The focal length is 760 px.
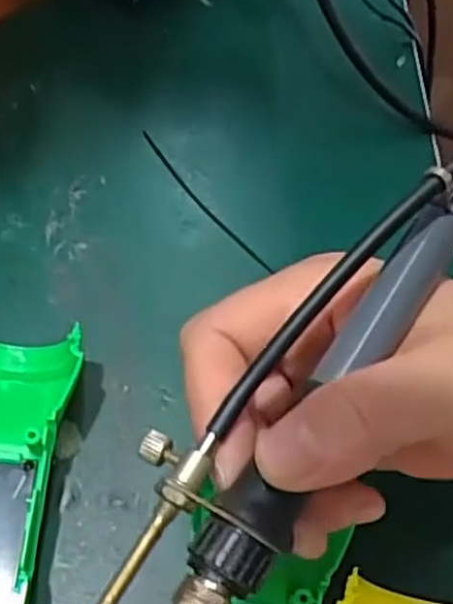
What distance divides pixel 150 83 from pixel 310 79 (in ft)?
0.25

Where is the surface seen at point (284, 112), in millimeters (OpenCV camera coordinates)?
(27, -87, 378)

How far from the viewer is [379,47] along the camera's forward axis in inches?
15.15

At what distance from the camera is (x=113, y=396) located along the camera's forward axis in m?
0.28

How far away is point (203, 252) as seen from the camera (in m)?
0.32

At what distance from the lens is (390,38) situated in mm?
385

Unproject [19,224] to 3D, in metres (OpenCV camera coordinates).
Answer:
(-0.085, -0.030, 0.319)

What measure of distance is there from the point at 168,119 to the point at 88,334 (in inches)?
4.60

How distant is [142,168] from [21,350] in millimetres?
103

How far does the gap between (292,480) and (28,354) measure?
14.5cm

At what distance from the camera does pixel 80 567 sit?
0.794 ft

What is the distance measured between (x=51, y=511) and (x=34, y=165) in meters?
0.15

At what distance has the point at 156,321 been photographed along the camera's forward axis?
0.30 metres

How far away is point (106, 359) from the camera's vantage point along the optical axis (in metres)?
0.29

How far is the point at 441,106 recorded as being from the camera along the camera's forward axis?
60.1 cm

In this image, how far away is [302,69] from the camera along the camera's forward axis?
0.38m

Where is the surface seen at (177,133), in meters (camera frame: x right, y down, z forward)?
(-0.022, -0.071, 0.349)

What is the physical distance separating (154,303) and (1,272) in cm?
6.3
